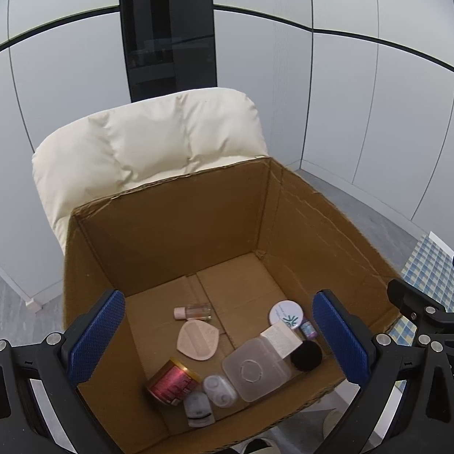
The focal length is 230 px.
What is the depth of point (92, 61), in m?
0.477
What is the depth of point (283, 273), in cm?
39.5
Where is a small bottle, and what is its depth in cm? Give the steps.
Location: (201, 310)
Edge pixels: (173, 311), (211, 311)
Size in the image = 211 - 173 = 38 px
Physical size ~ 6.1 cm
Distance = focal length * physical size / size in the image = 230 * 6.1 / 38 = 36.9 cm
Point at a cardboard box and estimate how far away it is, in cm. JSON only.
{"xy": [242, 237], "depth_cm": 41.9}
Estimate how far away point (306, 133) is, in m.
1.382
